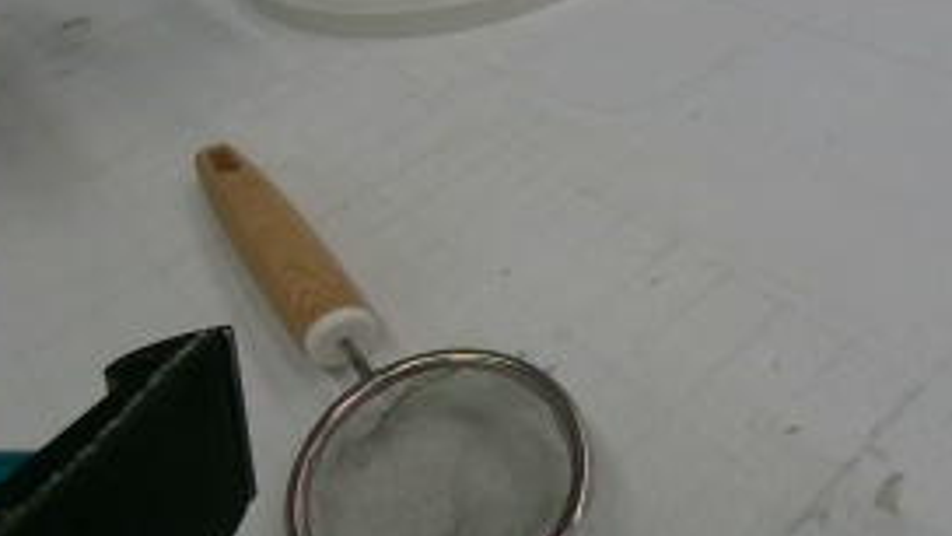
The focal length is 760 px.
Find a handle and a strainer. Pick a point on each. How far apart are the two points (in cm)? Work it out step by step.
Handle: pixel (306, 285), depth ≈ 20.5 cm
Strainer: pixel (446, 460), depth ≈ 18.7 cm
Difference in the image plane ≈ 5.9 cm
Depth difference = 20.5 − 18.7 = 1.8 cm
Distance = √(difference in the image plane² + depth difference²) = √(5.9² + 1.8²) = 6.2 cm
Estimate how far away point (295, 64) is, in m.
0.33
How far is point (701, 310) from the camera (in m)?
0.21
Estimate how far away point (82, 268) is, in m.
0.26
